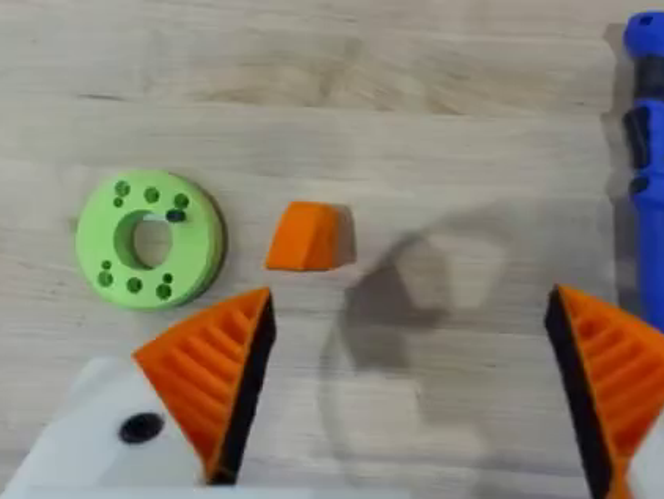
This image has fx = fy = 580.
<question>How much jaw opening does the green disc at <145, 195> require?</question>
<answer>0.092 meters.</answer>
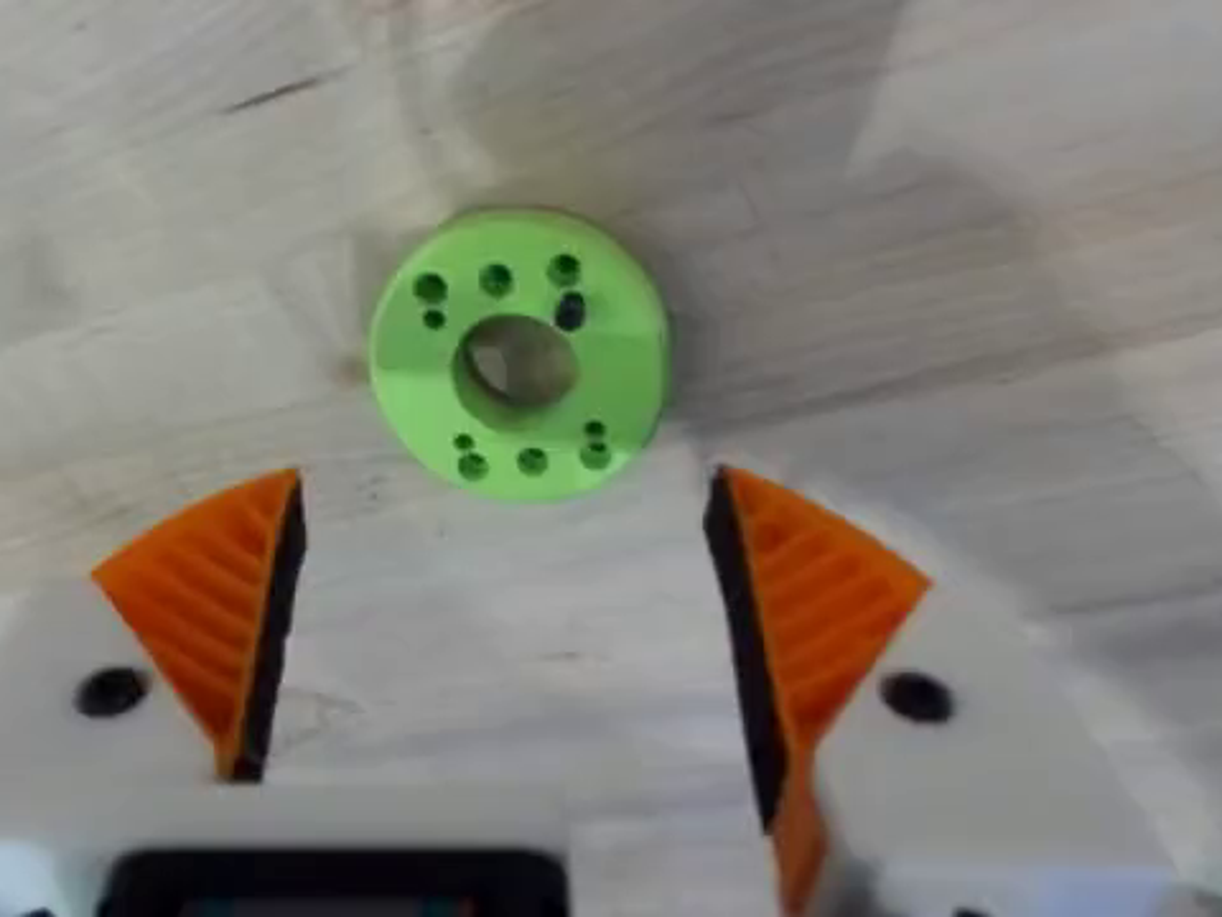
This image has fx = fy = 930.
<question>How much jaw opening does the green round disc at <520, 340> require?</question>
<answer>0.086 meters.</answer>
